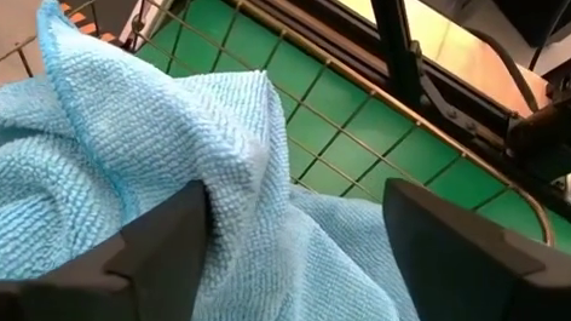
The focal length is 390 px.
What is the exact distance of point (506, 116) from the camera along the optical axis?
42.7cm

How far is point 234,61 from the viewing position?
1.155 feet

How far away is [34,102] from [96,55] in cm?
2.8

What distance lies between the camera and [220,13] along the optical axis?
37.3 centimetres

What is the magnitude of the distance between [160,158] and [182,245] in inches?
1.22

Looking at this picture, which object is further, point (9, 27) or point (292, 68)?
point (9, 27)

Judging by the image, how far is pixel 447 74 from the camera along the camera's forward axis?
0.434 m

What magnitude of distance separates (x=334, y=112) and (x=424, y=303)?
0.957ft

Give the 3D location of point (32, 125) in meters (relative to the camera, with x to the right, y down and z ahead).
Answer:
(-0.073, -0.010, 0.107)

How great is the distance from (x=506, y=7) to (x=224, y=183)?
8.936ft

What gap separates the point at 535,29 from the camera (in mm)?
2239

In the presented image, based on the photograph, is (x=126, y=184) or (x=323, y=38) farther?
(x=323, y=38)

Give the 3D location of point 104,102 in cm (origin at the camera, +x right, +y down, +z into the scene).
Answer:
(-4.8, -1.6, 10.0)

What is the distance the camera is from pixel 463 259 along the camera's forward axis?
0.244ft

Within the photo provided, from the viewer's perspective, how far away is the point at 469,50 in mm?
493

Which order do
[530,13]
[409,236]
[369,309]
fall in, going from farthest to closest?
1. [530,13]
2. [369,309]
3. [409,236]

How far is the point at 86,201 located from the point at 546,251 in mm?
101

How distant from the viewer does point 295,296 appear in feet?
0.512

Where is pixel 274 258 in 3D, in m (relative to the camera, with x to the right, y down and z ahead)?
(-0.004, 0.031, 0.126)

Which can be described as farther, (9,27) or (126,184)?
(9,27)

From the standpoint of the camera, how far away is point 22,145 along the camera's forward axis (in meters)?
0.103

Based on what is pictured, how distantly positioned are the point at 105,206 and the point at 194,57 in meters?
0.260

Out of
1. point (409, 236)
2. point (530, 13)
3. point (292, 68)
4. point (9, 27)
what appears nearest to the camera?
point (409, 236)
